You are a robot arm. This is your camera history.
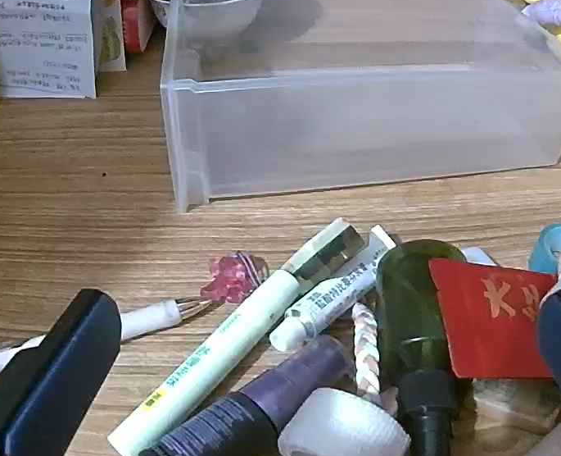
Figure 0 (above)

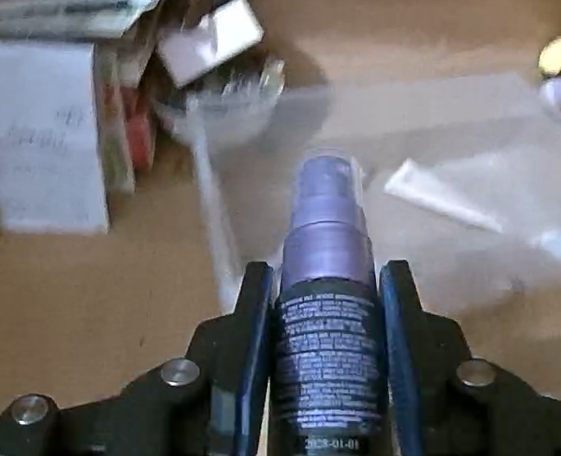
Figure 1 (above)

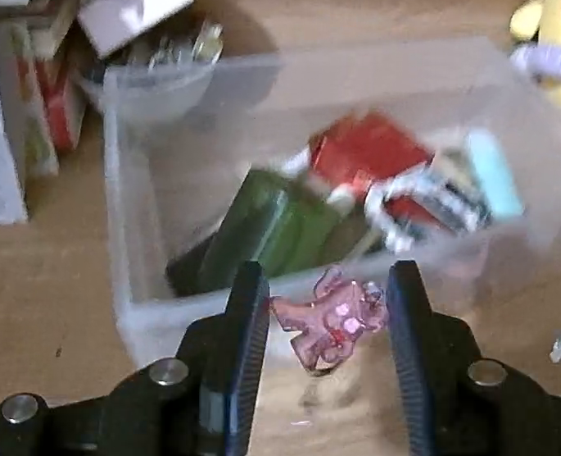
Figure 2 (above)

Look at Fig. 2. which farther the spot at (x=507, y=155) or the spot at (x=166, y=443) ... the spot at (x=507, y=155)
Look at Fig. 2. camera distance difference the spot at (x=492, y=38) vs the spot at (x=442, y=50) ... 12.3 cm
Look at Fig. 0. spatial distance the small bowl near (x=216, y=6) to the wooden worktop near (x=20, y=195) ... 19.4 cm
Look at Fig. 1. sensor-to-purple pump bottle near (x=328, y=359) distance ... 9.6 cm
